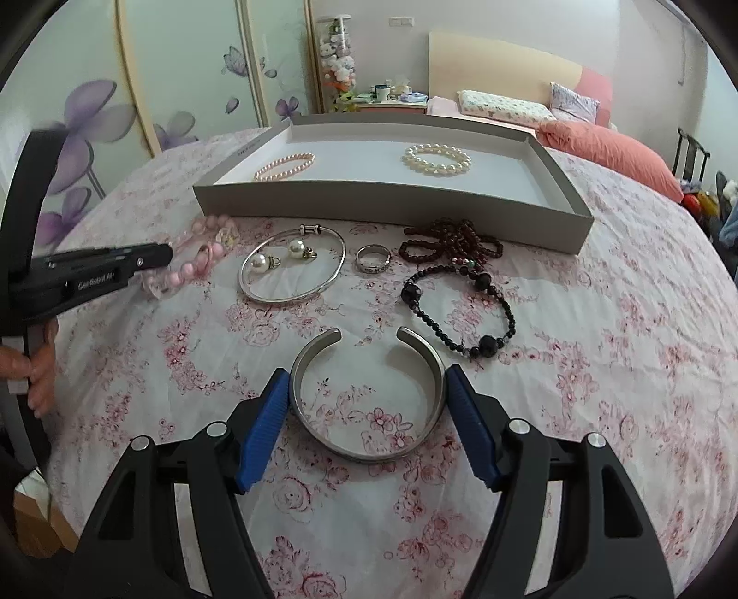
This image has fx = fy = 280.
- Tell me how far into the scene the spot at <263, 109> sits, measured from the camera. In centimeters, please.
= 127.4
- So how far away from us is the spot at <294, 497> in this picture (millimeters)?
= 92
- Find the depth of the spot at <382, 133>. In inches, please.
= 12.4
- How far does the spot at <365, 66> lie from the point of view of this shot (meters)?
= 1.617
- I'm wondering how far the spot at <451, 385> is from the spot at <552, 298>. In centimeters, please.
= 9.6
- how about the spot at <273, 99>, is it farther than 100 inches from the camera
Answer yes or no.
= No.
